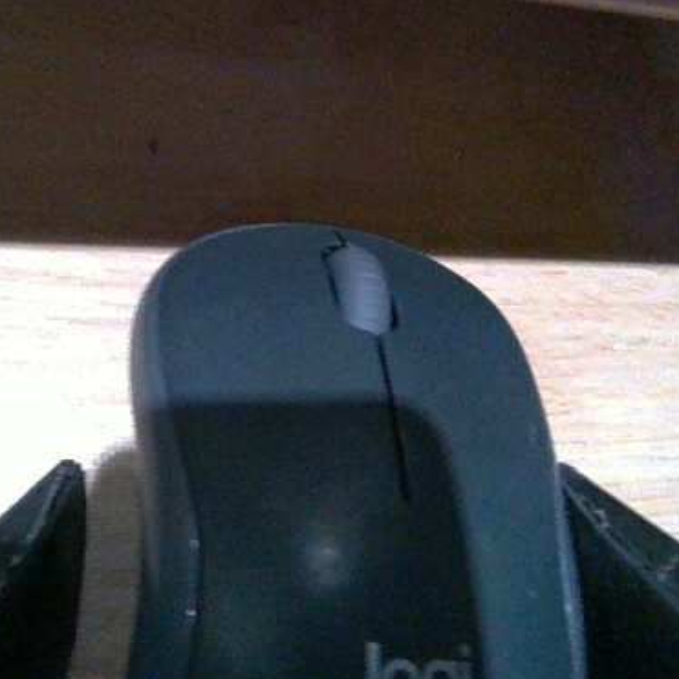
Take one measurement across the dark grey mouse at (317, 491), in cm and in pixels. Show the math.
Real size: about 5.1 cm
Endpoints: (145, 491), (562, 491)
Size in pixels = 562 - 145 = 417 px
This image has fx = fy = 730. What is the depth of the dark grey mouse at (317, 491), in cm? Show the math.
Depth = focal length * real size / size in pixels = 730 * 5.1 / 417 = 8.9 cm
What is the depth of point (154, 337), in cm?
9.0
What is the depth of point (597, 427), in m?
0.126
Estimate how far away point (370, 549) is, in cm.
8.0
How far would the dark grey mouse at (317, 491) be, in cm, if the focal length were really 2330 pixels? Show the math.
Depth = focal length * real size / size in pixels = 2330 * 5.1 / 417 = 28.5 cm
